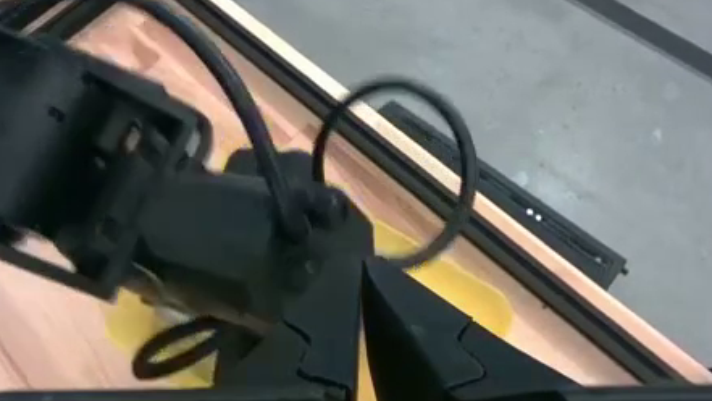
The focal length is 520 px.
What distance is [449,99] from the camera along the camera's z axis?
148.9 centimetres

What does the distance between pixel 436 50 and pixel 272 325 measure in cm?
148.5

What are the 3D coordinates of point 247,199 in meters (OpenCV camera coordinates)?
(-0.037, 0.000, 0.176)

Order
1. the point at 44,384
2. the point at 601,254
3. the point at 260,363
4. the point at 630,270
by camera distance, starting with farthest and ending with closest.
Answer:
the point at 630,270 > the point at 601,254 > the point at 44,384 > the point at 260,363

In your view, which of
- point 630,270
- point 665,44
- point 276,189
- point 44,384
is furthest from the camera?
point 665,44

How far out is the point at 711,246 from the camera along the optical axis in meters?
1.329

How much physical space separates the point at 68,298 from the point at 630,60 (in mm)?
1577

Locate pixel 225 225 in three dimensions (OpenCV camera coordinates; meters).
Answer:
(-0.044, 0.008, 0.175)

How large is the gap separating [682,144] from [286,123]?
130.8cm

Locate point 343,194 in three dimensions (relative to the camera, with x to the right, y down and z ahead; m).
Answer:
(-0.005, -0.002, 0.198)

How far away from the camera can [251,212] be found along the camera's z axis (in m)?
0.174

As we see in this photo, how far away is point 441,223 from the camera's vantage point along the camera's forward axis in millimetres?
472

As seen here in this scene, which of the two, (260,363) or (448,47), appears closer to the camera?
(260,363)

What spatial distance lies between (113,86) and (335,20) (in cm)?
150.7

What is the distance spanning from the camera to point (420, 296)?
3.38 inches

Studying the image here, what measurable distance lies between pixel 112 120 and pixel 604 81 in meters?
1.568

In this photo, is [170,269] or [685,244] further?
[685,244]

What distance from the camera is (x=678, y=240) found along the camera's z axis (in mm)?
1336

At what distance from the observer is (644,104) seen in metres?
1.483

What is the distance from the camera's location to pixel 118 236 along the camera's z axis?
17.8cm

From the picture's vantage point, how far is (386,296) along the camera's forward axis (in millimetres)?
86

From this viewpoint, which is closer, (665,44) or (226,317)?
(226,317)

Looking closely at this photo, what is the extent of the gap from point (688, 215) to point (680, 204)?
3.3cm
